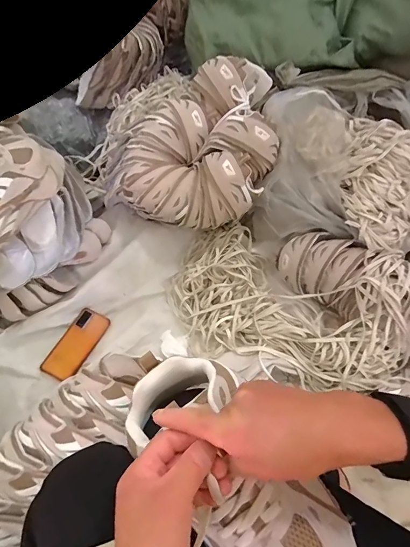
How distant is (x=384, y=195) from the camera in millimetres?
666

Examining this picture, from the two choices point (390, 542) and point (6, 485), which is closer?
point (390, 542)

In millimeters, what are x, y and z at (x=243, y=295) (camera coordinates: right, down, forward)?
(91, 51, 755)

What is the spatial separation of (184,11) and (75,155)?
0.597 metres

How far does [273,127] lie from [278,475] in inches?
27.53

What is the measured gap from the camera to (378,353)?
67.9cm

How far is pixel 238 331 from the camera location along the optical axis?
0.727 metres

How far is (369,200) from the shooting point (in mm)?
660

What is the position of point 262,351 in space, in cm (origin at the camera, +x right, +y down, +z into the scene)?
(12.3, 16.8, 68.5)

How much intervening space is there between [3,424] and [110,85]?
0.892 m

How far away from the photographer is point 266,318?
72.8 cm

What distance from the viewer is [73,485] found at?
0.965 feet

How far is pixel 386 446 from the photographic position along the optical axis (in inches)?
8.21

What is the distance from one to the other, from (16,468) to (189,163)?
2.267ft

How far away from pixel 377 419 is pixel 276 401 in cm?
6.9

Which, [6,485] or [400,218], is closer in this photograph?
[6,485]

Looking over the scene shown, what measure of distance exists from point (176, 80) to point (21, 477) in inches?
42.95

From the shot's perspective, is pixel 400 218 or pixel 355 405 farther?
pixel 400 218

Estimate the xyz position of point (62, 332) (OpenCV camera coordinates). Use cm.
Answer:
(-33.1, 13.8, 74.1)

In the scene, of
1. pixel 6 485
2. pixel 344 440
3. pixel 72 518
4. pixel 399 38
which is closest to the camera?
pixel 344 440

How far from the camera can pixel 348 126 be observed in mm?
721

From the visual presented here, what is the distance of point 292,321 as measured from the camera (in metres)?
0.731

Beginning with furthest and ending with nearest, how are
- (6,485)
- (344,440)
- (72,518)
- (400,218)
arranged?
(400,218), (6,485), (72,518), (344,440)
